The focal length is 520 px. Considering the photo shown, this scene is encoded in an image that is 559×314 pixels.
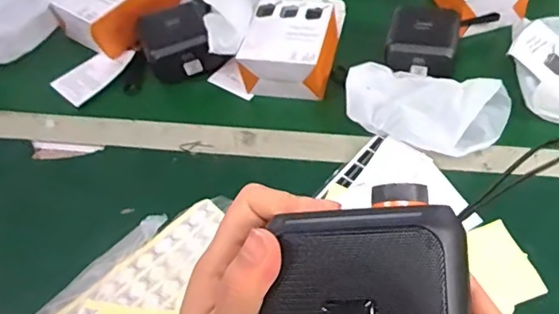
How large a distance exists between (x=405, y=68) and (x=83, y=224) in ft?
1.312

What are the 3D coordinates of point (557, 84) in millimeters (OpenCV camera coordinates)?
(337, -89, 575)

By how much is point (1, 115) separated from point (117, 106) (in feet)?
0.466

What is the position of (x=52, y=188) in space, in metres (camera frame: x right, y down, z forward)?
(-0.245, 0.035, 0.650)

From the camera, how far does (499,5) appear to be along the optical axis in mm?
647

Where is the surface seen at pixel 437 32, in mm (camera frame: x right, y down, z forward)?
(195, -152, 607)

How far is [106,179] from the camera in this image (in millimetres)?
632

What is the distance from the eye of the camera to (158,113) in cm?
74.1

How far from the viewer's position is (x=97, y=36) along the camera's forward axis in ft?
2.453

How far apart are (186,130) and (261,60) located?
0.126 metres

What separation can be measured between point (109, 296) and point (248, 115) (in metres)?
0.275

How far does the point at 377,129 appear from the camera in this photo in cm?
57.2

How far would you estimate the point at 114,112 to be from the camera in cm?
73.6

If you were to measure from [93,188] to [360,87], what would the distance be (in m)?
0.317

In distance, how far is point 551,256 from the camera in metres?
0.470

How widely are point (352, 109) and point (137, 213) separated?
25.5cm

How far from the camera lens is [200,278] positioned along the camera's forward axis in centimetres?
24.5

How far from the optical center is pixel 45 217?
62.4 cm
